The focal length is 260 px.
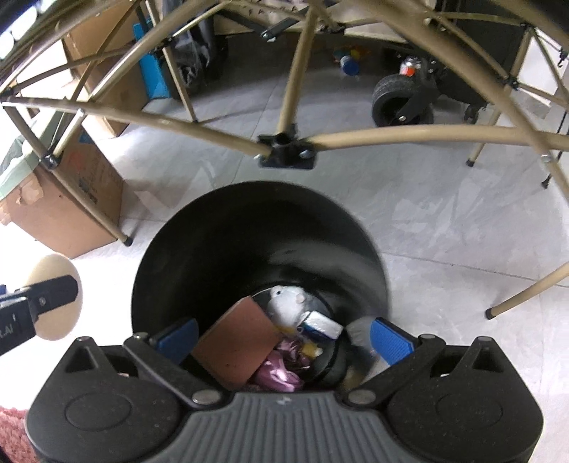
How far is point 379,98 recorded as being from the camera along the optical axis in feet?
1.754

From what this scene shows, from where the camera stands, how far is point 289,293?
412 mm

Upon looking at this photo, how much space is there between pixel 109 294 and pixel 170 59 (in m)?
0.606

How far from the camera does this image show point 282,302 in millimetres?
408

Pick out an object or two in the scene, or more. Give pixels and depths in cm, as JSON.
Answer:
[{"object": "black bin", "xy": [259, 228], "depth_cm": 30.4}]

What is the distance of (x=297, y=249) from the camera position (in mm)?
338

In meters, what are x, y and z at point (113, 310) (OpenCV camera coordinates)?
(-0.387, 0.121, 0.494)

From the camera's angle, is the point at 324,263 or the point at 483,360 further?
the point at 324,263

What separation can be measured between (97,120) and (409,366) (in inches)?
42.93

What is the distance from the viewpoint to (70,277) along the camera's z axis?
13.4 cm

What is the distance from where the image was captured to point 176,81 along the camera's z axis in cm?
56.4

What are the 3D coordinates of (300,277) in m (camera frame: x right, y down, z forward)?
(0.022, 0.032, 0.405)

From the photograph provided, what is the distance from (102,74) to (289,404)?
39.86 inches

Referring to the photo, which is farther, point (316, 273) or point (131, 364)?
point (316, 273)

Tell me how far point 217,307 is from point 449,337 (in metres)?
0.423

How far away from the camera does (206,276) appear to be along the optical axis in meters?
0.324

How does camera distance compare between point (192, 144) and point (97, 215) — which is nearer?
point (97, 215)

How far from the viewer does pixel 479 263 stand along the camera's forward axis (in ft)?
1.546
